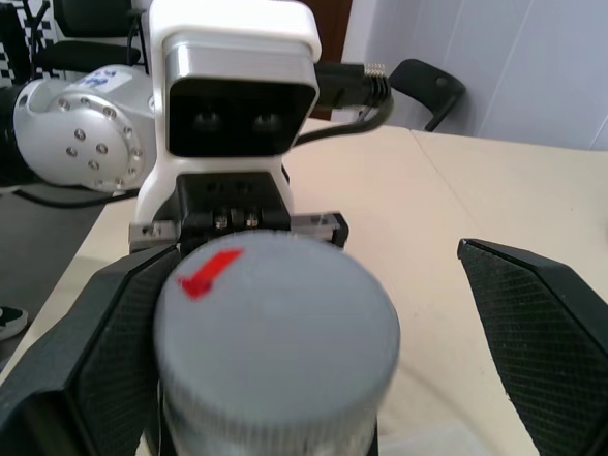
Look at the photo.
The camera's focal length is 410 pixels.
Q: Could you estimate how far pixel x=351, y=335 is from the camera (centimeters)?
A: ~7.4 centimeters
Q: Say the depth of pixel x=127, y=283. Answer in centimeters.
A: ~6.9 centimeters
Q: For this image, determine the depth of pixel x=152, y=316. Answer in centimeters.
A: ~7.6 centimeters
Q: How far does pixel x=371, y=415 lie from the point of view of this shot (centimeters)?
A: ~7.1 centimeters
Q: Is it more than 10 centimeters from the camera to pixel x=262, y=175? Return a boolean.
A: true
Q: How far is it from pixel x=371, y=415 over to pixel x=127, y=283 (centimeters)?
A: ~4.8 centimeters
